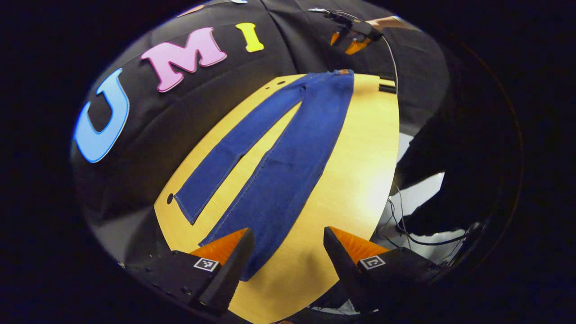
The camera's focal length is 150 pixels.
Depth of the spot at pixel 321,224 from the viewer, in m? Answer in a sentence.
The distance between the lens and the spot at pixel 321,224 is 0.21 m.
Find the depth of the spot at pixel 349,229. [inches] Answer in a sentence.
The camera is separated from the spot at pixel 349,229 by 7 in.
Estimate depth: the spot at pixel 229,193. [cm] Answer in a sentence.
The estimated depth of the spot at pixel 229,193 from the camera is 30 cm.
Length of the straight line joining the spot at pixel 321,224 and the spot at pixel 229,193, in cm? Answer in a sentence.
Between the spot at pixel 321,224 and the spot at pixel 229,193, the distance is 21 cm.
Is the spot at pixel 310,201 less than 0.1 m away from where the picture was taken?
nope
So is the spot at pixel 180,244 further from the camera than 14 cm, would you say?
yep
